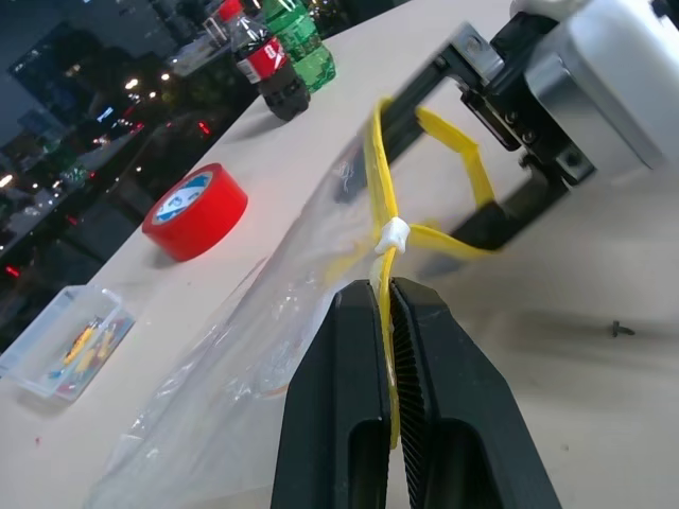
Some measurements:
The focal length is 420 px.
| Euclidean distance the surface at 346,316 to the surface at 351,338 | 0.6 centimetres |
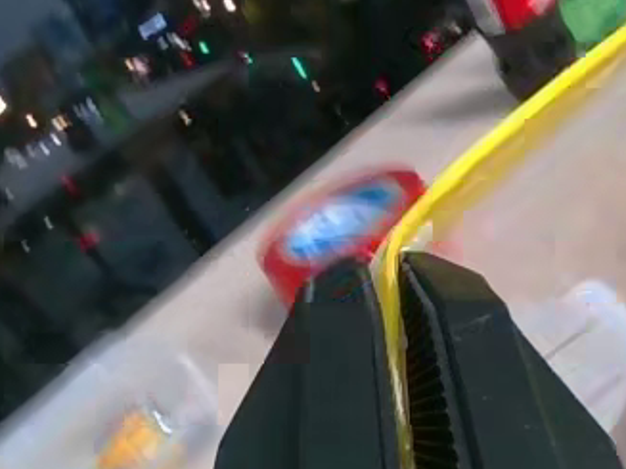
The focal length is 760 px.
| Euclidean distance the surface at 544,416 to the surface at 466,288 | 1.9 centimetres |
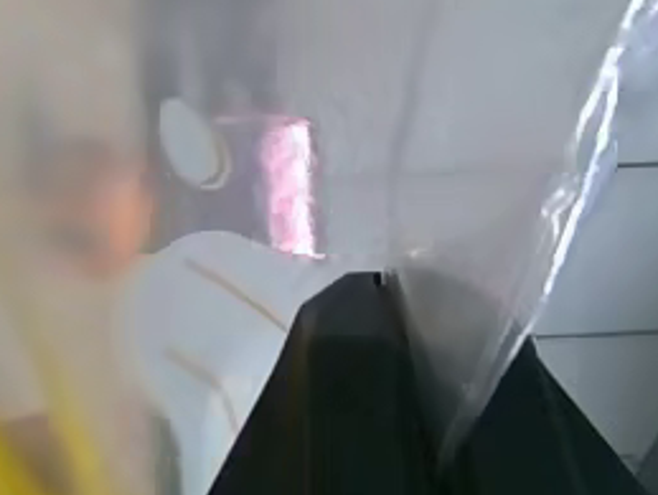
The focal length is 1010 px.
| Euclidean distance the surface at 417,415 to the surface at 506,313 | 1.0 centimetres |
